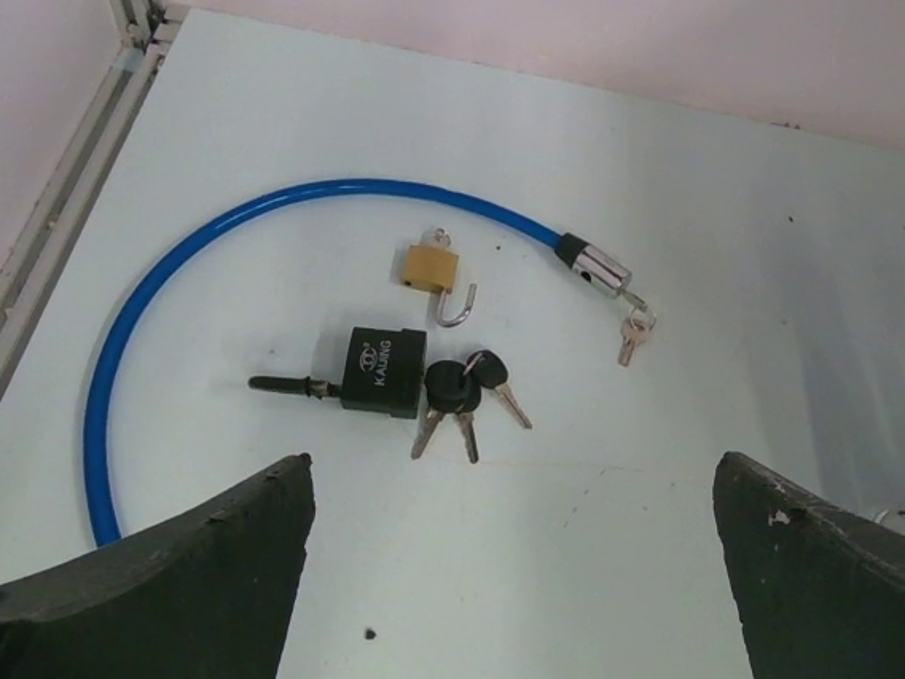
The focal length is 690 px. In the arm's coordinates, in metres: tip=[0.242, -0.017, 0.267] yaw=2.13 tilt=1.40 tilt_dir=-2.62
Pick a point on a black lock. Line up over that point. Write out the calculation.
Black lock: pixel (386, 372)
Where the gripper would land: (431, 659)
Offset right in the picture ≈ -0.040 m
Offset up in the picture ≈ 0.163 m
Picture right, in the arm's axes = (cos(yaw), sin(yaw)) = (cos(2.13), sin(2.13)) = (-0.531, 0.848)
Picture up, in the arm's axes = (-sin(yaw), cos(yaw)) = (-0.848, -0.531)
Move = offset right × picture right + offset up × picture up = -0.040 × (-0.531, 0.848) + 0.163 × (-0.848, -0.531) = (-0.117, -0.120) m
Target = tip + move = (0.242, -0.017) + (-0.117, -0.120) = (0.125, -0.137) m
Length of the move = √((-0.117)² + (-0.120)²) = 0.168 m
Lined up to begin with (within 0.02 m)? 0.168 ≥ 0.02, so no
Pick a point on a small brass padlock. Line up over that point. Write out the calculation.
Small brass padlock: pixel (434, 265)
Where the gripper would land: (431, 659)
Offset right in the picture ≈ -0.015 m
Offset up in the picture ≈ 0.263 m
Picture right, in the arm's axes = (cos(yaw), sin(yaw)) = (cos(2.13), sin(2.13)) = (-0.531, 0.848)
Picture up, in the arm's axes = (-sin(yaw), cos(yaw)) = (-0.848, -0.531)
Move = offset right × picture right + offset up × picture up = -0.015 × (-0.531, 0.848) + 0.263 × (-0.848, -0.531) = (-0.215, -0.152) m
Target = tip + move = (0.242, -0.017) + (-0.215, -0.152) = (0.027, -0.169) m
Length of the move = √((-0.215)² + (-0.152)²) = 0.263 m
Lined up to begin with (within 0.02 m)? 0.263 ≥ 0.02, so no
